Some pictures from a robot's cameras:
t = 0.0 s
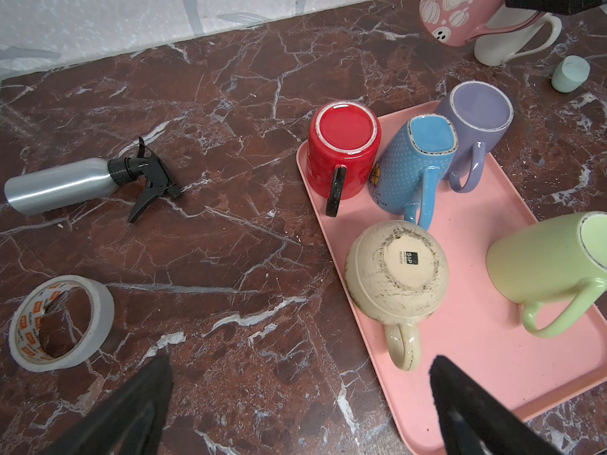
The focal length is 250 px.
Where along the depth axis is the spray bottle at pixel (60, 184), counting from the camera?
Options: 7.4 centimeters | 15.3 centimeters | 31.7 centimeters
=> 31.7 centimeters
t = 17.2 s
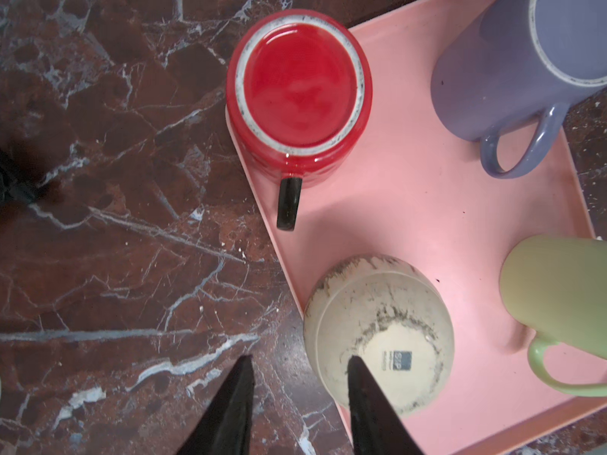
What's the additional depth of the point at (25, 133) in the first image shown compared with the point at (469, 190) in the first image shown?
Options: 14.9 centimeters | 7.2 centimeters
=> 7.2 centimeters
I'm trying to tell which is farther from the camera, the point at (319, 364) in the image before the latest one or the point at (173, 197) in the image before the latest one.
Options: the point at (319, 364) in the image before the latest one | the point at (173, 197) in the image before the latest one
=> the point at (173, 197) in the image before the latest one
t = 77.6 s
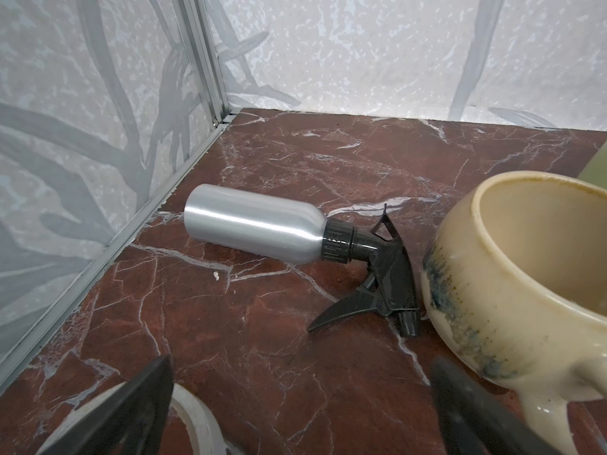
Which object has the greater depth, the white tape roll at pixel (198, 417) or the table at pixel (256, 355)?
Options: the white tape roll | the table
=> the table
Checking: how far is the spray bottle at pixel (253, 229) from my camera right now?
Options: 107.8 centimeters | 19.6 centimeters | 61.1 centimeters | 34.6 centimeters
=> 19.6 centimeters
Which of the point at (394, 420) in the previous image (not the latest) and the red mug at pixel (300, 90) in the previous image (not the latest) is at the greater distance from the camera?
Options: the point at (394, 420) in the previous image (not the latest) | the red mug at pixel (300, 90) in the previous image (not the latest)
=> the red mug at pixel (300, 90) in the previous image (not the latest)
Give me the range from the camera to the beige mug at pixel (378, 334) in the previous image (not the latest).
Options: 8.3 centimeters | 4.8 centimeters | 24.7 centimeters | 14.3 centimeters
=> 14.3 centimeters
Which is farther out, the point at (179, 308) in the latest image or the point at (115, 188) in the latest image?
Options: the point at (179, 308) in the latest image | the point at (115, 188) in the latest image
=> the point at (115, 188) in the latest image
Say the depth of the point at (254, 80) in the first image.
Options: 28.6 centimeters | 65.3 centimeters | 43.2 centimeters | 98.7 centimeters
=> 43.2 centimeters
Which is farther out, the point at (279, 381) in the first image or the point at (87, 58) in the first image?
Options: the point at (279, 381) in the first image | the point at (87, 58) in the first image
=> the point at (87, 58) in the first image
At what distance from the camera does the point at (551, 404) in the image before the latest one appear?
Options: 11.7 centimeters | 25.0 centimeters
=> 25.0 centimeters
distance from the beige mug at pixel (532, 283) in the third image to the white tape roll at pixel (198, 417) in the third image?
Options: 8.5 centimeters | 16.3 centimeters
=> 16.3 centimeters
